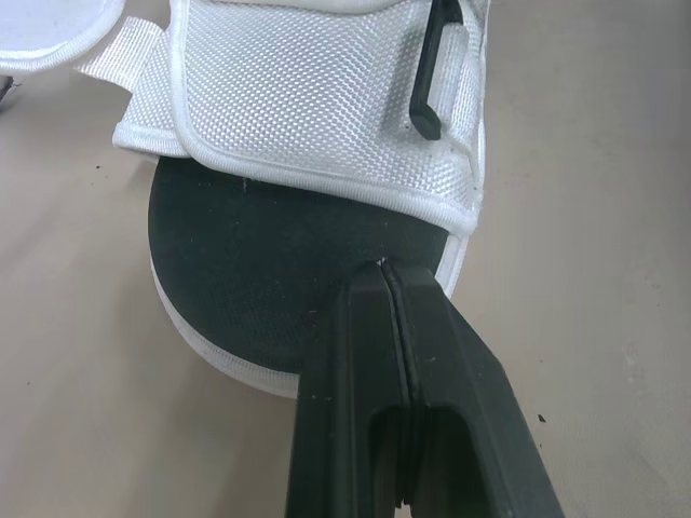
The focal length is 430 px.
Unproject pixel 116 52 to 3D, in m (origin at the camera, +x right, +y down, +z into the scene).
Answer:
(-0.074, -0.066, 0.133)

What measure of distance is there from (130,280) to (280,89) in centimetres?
8.3

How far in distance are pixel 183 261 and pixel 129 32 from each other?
0.276 ft

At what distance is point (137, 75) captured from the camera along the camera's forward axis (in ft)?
0.428

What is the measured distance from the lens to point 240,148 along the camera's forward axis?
9.6cm

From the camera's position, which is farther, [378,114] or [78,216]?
[78,216]

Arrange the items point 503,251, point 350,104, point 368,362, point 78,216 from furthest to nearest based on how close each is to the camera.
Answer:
1. point 78,216
2. point 503,251
3. point 350,104
4. point 368,362

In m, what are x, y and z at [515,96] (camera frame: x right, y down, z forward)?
(0.064, -0.062, 0.161)

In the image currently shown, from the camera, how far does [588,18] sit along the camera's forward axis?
0.183 m

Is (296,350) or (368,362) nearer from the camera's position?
(368,362)

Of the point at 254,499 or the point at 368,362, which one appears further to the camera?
the point at 254,499

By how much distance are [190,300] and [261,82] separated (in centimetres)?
5.4

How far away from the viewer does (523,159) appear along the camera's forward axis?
142mm

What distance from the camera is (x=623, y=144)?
0.139 m

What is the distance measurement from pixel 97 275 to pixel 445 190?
0.117 meters

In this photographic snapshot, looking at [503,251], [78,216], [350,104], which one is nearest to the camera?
[350,104]

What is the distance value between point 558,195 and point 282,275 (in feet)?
0.294

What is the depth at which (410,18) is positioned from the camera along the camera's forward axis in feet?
0.308

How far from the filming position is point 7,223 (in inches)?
6.58

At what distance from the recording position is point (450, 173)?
0.312 ft

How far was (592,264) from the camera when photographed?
0.116m

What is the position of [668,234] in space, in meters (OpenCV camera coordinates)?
(0.091, -0.007, 0.118)

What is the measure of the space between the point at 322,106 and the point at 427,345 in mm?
56
